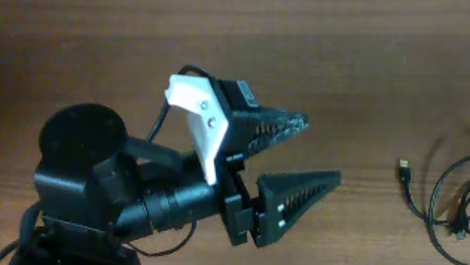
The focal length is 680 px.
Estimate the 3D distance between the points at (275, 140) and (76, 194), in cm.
21.2
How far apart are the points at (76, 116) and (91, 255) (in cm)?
11.1
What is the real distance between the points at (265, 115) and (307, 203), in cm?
8.6
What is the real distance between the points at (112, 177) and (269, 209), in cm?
12.1
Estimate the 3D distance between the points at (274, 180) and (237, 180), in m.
0.07
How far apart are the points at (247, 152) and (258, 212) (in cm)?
10.1
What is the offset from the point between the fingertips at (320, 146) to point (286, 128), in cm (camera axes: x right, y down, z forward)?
-3.0, -1.7, 2.2
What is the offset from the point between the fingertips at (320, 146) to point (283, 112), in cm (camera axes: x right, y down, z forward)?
-3.2, -3.0, 0.8
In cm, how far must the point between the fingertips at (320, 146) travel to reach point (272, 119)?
4.8
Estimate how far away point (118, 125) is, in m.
0.47
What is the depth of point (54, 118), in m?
0.47
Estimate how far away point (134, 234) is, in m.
0.53
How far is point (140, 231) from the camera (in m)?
0.53
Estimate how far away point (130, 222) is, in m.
0.52
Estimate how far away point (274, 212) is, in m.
0.54
